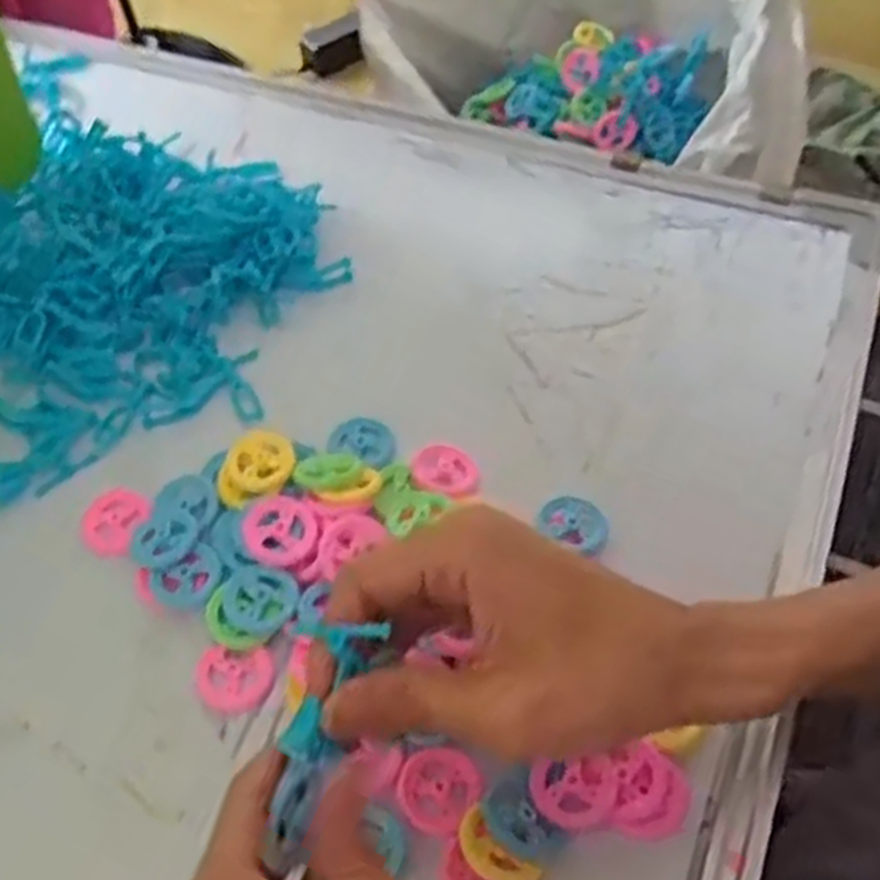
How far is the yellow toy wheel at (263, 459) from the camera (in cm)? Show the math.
Edge pixels: (223, 462), (296, 462)
Real size ~ 3.2 cm
Size in pixels = 296 - 223 = 73 px
Focal length ~ 980 px
Depth = focal length * real size / size in pixels = 980 * 3.2 / 73 = 43.0 cm
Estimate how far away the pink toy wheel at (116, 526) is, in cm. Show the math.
Edge pixels: (130, 489), (94, 553)
Real size ~ 3.2 cm
Size in pixels = sqrt((130 - 94)**2 + (553 - 489)**2) = 73 px
Depth = focal length * real size / size in pixels = 980 * 3.2 / 73 = 43.0 cm
